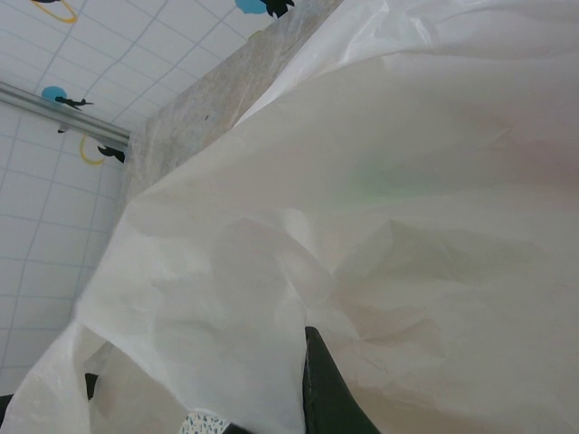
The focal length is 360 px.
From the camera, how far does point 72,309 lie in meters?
0.758

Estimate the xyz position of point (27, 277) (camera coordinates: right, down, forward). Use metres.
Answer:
(-0.538, 0.121, 0.709)

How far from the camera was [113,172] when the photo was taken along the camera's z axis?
33.81 inches

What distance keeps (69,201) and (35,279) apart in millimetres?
179

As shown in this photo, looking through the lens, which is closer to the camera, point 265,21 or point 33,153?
point 265,21

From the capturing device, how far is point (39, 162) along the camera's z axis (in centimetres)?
75.2

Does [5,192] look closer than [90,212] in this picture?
Yes

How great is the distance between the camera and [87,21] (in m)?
0.532

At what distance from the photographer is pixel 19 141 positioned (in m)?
0.732

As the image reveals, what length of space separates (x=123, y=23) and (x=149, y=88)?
160 millimetres

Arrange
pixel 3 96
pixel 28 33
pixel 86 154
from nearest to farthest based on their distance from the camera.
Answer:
pixel 28 33 < pixel 3 96 < pixel 86 154

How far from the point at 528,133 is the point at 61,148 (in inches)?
34.75

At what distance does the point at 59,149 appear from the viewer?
0.781 metres

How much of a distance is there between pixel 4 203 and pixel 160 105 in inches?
14.45

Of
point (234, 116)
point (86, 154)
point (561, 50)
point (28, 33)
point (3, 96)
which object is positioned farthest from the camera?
point (86, 154)

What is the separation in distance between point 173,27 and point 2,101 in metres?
0.454

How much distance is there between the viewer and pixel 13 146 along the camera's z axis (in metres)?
0.724

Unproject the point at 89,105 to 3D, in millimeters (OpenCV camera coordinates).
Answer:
(-444, -244, 764)

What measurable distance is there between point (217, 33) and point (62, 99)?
0.434 meters

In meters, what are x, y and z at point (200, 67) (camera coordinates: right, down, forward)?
(-0.162, -0.262, 0.615)

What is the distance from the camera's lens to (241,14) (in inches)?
19.63

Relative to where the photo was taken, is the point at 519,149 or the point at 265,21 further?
the point at 265,21

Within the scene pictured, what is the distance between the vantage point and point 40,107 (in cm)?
74.5
